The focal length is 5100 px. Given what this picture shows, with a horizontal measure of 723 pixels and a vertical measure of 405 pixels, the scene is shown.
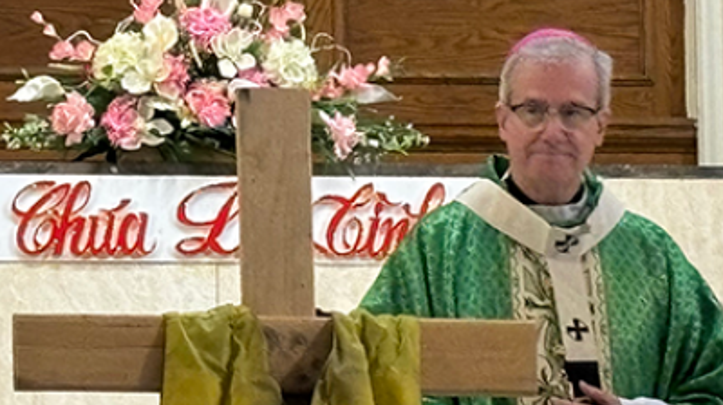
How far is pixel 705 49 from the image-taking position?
675 inches

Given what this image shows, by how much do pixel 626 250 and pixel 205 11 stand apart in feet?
13.6

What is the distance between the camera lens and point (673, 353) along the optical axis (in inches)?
340

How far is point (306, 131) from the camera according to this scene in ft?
18.0

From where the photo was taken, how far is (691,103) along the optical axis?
675 inches

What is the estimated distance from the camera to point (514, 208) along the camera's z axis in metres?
9.02

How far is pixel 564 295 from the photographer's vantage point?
8.98 meters

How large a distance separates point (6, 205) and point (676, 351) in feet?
14.9

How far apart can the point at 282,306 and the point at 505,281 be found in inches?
142

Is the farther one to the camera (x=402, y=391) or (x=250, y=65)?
(x=250, y=65)

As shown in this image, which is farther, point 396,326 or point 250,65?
point 250,65

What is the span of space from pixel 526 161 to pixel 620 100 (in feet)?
27.0

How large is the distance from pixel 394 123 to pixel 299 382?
811 cm

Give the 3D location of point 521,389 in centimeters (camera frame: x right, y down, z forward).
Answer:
(17, 20, 555)

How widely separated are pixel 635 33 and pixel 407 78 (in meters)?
0.91

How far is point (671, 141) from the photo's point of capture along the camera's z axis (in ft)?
56.0

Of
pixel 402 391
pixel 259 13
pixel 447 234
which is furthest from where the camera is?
pixel 259 13

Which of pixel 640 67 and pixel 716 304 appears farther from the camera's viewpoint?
pixel 640 67

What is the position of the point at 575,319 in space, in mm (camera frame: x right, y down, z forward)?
(376, 205, 8961)

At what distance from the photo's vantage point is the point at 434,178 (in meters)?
13.3

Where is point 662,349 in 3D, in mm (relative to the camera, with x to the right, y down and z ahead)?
(514, 252, 8719)

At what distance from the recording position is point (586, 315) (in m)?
8.95

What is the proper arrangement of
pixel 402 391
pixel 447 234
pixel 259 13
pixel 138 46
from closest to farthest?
pixel 402 391
pixel 447 234
pixel 138 46
pixel 259 13
